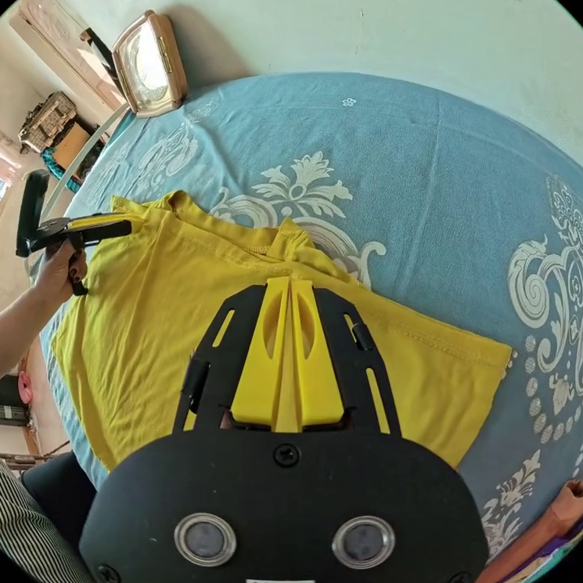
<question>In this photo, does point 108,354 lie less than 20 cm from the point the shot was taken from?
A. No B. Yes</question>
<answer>A.</answer>
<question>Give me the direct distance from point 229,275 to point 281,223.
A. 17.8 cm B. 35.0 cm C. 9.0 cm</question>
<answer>C.</answer>
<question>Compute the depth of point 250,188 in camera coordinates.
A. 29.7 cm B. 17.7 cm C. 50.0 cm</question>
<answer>A.</answer>
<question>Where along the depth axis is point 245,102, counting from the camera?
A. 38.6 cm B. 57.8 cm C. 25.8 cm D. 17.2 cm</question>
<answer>A.</answer>
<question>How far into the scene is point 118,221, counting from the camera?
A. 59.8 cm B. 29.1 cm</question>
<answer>B.</answer>
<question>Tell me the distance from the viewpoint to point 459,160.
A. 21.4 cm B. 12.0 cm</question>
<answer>A.</answer>
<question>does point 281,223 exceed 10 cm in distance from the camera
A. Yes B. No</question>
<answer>A.</answer>
